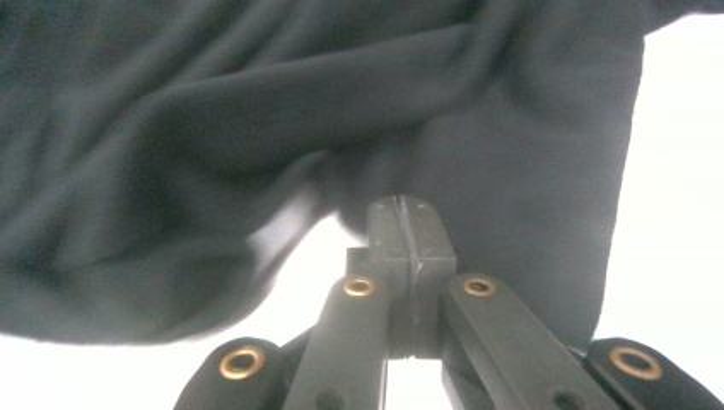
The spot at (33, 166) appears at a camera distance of twelve centimetres.
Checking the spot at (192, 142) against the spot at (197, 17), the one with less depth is the spot at (192, 142).
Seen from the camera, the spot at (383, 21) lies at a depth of fifteen centimetres.
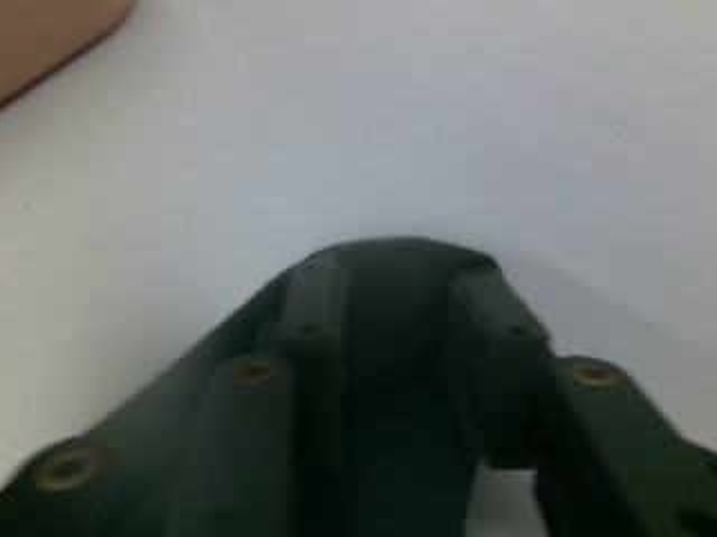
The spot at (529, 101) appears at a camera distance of fifteen centimetres.
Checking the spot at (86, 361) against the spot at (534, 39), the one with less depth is the spot at (86, 361).
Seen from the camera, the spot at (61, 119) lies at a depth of nineteen centimetres.
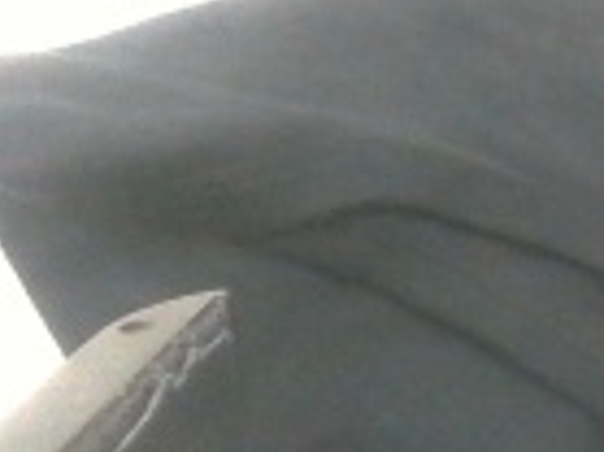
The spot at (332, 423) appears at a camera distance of eighteen centimetres.
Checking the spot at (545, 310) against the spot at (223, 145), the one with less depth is the spot at (545, 310).
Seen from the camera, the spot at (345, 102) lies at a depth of twenty-five centimetres.
